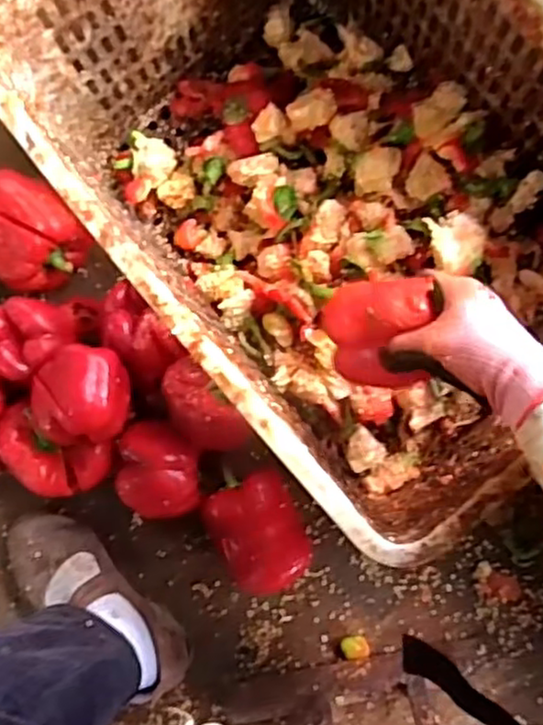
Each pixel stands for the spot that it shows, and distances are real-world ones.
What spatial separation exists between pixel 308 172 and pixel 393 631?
494 mm

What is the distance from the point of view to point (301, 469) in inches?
18.74

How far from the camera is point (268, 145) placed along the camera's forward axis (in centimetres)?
71.6

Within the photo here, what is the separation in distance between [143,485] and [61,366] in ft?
0.458

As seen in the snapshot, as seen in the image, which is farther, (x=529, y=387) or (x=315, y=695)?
(x=315, y=695)

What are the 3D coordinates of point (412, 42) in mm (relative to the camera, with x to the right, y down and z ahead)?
(143, -321, 699)

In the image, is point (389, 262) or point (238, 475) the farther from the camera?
point (238, 475)

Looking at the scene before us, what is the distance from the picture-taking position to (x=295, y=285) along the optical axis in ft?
2.283

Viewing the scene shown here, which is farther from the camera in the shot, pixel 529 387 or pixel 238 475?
pixel 238 475

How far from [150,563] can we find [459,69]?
59.3cm

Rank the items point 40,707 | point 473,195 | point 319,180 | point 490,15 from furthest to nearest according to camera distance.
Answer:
1. point 319,180
2. point 473,195
3. point 490,15
4. point 40,707

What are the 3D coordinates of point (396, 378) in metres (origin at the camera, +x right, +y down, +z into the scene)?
(0.094, 0.012, 0.517)

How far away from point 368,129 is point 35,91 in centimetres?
30.9

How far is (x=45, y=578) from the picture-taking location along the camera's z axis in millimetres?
736

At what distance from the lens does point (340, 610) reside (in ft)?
2.472

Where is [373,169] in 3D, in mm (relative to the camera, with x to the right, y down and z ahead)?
(99, -183, 663)

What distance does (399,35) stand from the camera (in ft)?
2.339

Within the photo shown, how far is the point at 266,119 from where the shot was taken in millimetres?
698

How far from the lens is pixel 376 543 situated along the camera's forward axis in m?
0.470

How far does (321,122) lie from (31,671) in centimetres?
52.7

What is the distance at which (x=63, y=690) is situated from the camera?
496 millimetres

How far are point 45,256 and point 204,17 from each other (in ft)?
0.958

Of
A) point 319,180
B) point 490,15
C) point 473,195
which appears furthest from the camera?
point 319,180
